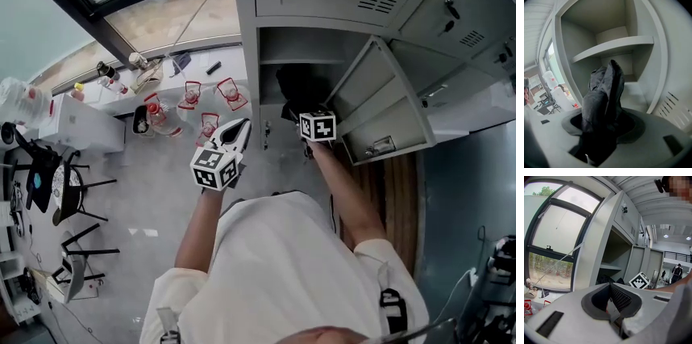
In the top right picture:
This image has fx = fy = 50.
Looking at this photo, is the black collapsed umbrella at pixel <603, 92> or the flat grey shelf at pixel <612, 45> farther from where the picture was taken?
=> The flat grey shelf
In this image, is the spot at <601, 41> over 200 millimeters away from the camera? Write 1 for yes and 0 for no.
=> 1
I'm trying to figure out if the spot at <581, 83> or the spot at <623, 46> is closer to the camera. Which?
=> The spot at <623, 46>
please estimate depth for the spot at <573, 42>
(Unit: mm) A rough figure will do.
=> 143 millimeters
